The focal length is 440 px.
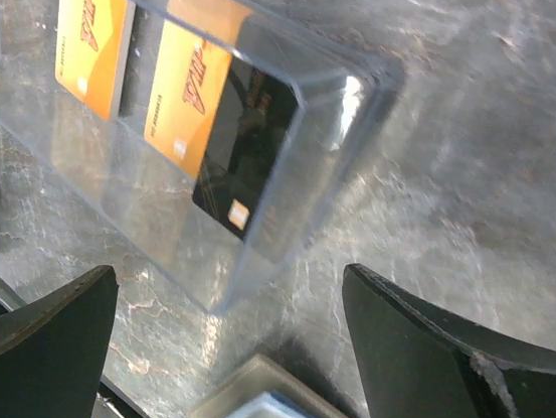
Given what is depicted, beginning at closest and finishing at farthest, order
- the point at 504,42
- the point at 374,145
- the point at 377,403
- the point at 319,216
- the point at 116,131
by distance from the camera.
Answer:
the point at 377,403, the point at 504,42, the point at 374,145, the point at 319,216, the point at 116,131

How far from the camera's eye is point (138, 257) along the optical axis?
29.0cm

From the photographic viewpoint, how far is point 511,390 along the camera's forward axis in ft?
0.207

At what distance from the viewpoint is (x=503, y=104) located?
0.146m

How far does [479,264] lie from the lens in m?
0.165

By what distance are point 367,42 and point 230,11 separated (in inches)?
2.53

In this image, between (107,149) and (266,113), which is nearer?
(266,113)

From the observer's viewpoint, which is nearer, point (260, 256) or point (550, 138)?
point (550, 138)

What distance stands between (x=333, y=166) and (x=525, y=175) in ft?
0.224

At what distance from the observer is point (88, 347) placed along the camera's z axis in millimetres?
115

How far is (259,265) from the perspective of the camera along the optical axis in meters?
0.227

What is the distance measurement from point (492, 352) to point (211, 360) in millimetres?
228

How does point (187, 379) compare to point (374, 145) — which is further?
point (187, 379)

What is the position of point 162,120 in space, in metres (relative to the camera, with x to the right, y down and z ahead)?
(-0.063, -0.048, 0.232)

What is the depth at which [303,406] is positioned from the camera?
0.221m

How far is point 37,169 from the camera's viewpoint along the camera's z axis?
333 millimetres

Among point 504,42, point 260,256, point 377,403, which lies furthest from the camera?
point 260,256

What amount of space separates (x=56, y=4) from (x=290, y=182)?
0.188 meters

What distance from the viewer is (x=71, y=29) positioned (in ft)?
0.787

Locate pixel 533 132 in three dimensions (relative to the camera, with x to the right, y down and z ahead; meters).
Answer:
(0.079, -0.024, 0.144)

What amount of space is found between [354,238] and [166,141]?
0.115 metres

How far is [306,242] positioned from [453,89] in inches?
3.52

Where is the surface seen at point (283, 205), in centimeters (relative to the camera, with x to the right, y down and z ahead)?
(0.2, -0.1, 20.7)
